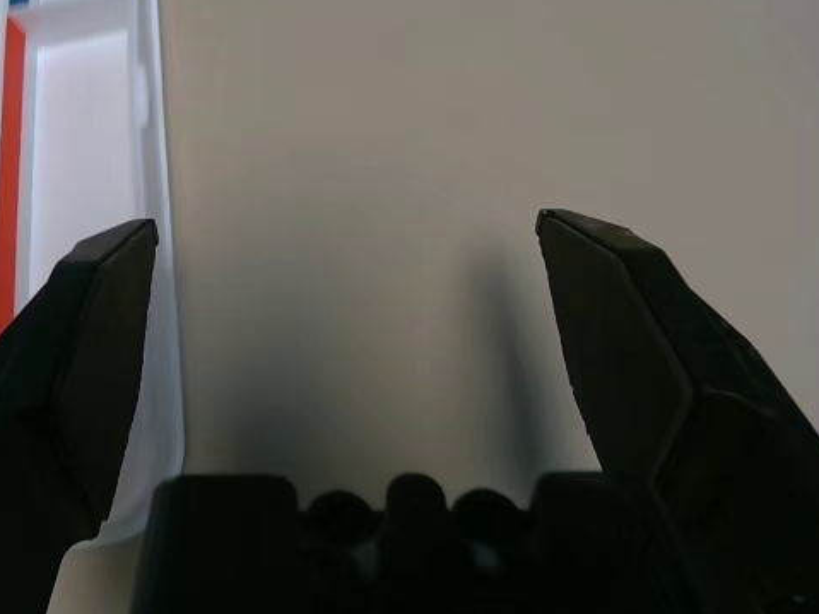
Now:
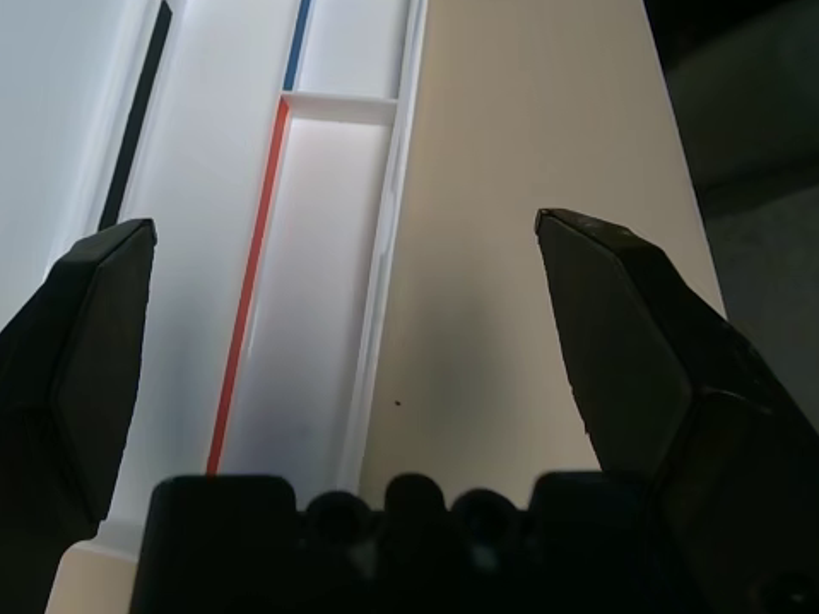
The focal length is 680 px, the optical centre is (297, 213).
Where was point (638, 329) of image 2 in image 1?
on the gripper
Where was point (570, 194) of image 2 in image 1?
out of view
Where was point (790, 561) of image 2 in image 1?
on the gripper
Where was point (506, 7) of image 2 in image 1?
out of view
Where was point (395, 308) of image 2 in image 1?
hidden
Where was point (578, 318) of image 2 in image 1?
on the gripper
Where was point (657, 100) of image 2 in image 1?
out of view
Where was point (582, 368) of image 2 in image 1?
on the gripper
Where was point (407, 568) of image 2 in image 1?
on the gripper
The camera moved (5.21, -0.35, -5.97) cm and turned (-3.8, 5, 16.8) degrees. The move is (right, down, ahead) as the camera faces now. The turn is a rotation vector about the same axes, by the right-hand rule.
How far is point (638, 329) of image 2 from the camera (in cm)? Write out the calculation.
Same point in image 1: it moves with the camera, so can't triangulate
Depth by eye ≈ 8.8 cm
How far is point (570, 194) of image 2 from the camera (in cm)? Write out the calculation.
Same point in image 1: out of view, so can't triangulate
Depth by eye ≈ 19.9 cm
